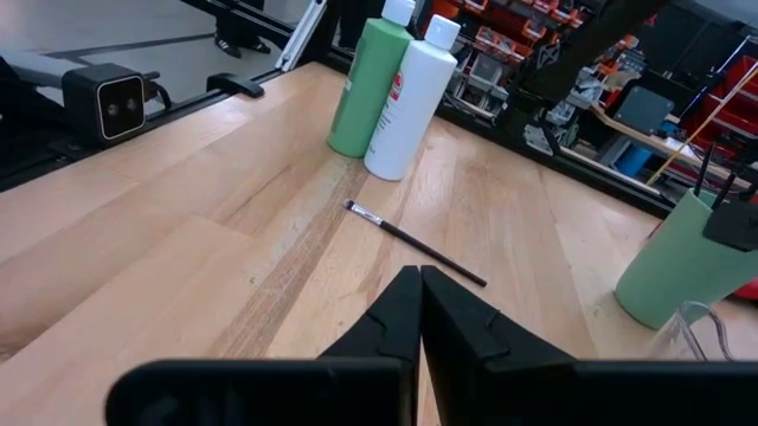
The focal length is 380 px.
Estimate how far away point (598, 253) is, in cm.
45.7
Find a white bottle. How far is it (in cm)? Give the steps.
Location: (428, 66)
Endpoints: (391, 88), (436, 108)
Size in pixels = √((436 - 391)² + (108 - 88)²) = 49 px
Physical size ≈ 4.8 cm
Distance = focal length × physical size / size in pixels = 380 × 4.8 / 49 = 37.2 cm
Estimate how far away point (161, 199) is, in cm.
27.0
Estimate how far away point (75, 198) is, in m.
0.243
